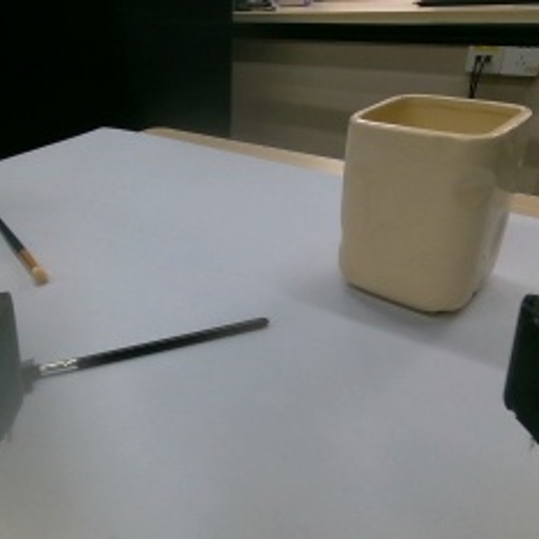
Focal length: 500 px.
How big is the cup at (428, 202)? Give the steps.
Real size ~ 13.4 cm
Edge pixels: (416, 307), (442, 96)
Apparent size = sqrt((442 - 416)**2 + (307 - 96)**2) = 213 px
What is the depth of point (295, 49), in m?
1.63
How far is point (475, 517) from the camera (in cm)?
19.2
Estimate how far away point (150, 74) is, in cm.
120.3
